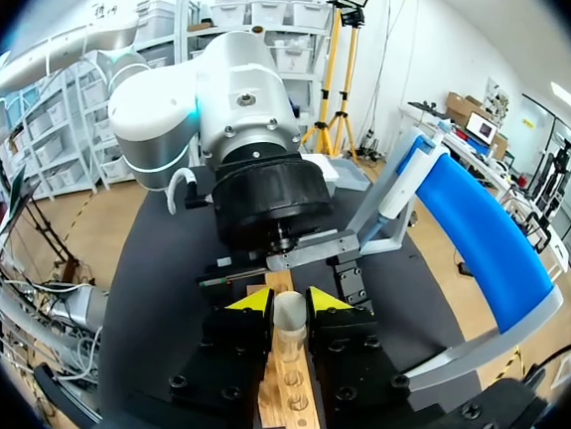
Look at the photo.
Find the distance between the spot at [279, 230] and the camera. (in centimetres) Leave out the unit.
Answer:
10.8
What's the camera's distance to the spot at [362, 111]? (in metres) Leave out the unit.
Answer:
2.184
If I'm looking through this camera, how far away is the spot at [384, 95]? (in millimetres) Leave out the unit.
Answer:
2056
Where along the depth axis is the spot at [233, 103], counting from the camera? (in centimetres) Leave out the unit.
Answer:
15.5
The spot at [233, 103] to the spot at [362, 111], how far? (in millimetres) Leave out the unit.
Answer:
2523
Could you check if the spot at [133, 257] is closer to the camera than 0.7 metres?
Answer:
yes
